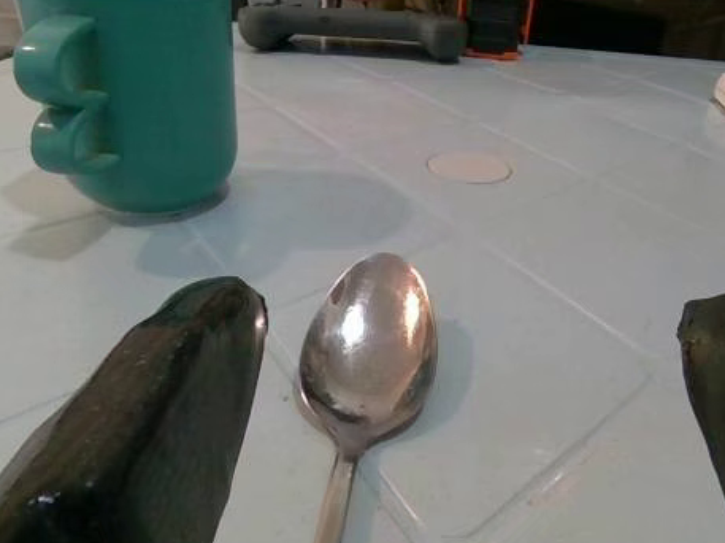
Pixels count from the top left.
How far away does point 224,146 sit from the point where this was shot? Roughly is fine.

11 in

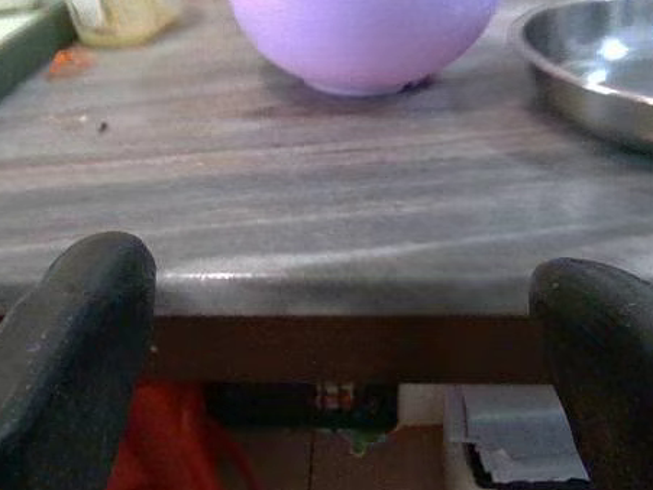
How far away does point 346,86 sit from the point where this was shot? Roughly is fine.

10 in

